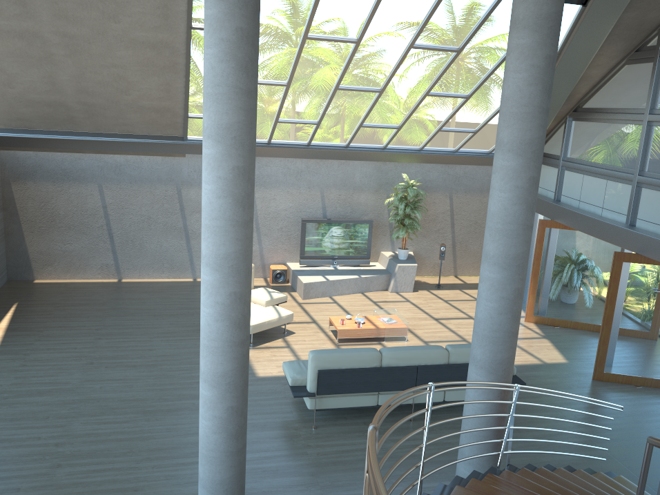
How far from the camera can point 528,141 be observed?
4771mm

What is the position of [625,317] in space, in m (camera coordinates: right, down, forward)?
(4.29, 1.02, 8.90)

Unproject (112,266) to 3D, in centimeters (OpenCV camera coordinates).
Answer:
(-448, 40, 1259)

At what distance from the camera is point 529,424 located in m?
7.69

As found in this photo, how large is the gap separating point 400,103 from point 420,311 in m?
3.98

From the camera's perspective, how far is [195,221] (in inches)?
503

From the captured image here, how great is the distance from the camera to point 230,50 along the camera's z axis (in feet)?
13.4

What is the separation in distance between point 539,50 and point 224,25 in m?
2.34

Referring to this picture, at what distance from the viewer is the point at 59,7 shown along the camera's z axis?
7.51 metres

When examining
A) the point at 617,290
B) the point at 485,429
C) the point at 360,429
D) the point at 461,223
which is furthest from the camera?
the point at 461,223

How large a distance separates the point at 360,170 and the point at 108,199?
5268 mm

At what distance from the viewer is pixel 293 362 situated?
7.75 metres

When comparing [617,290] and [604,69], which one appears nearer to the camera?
[617,290]

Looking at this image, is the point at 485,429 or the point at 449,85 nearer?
the point at 485,429

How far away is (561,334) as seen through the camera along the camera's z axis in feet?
36.2

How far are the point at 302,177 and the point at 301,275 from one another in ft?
7.07

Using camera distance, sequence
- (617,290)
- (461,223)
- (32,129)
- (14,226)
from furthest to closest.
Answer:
1. (461,223)
2. (14,226)
3. (32,129)
4. (617,290)

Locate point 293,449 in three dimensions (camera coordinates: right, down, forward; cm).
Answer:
(-40, 225, 681)

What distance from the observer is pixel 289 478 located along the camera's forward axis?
6.28 metres

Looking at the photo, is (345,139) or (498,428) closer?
(498,428)

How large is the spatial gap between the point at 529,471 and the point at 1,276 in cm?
1043

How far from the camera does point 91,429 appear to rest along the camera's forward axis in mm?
6958

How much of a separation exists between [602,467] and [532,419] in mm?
1130
